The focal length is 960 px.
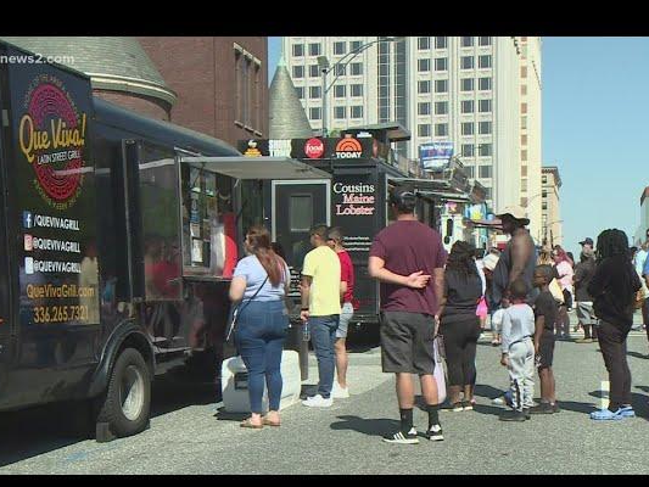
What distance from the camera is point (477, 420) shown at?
8.93 meters

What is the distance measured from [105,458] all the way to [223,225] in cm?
410

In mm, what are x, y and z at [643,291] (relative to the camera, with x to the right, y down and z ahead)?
(5004, 754, 14985)

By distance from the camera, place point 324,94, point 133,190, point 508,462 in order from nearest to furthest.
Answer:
point 508,462, point 133,190, point 324,94

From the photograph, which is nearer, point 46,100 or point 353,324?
point 46,100

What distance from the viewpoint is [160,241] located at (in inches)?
347

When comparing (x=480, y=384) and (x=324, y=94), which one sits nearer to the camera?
(x=480, y=384)

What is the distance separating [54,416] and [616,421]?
5.14m

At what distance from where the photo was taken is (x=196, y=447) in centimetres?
776

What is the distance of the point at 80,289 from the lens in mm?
7347

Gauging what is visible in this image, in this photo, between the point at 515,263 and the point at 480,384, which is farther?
the point at 480,384

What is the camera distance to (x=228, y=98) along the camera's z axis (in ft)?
109

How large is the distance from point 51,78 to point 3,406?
94.0 inches

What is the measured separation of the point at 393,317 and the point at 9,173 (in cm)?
312

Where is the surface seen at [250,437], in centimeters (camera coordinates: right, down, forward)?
(-63, 166, 818)

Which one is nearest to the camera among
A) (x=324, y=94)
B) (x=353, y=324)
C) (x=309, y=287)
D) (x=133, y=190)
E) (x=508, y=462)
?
(x=508, y=462)

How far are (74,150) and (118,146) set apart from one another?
936 mm

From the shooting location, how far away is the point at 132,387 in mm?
8426

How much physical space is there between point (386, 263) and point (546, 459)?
6.46 ft

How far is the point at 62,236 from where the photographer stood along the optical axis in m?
7.05

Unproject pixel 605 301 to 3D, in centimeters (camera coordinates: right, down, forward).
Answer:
(262, 54, 891)

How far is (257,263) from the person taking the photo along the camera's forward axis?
8767 millimetres

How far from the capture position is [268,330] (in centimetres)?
870
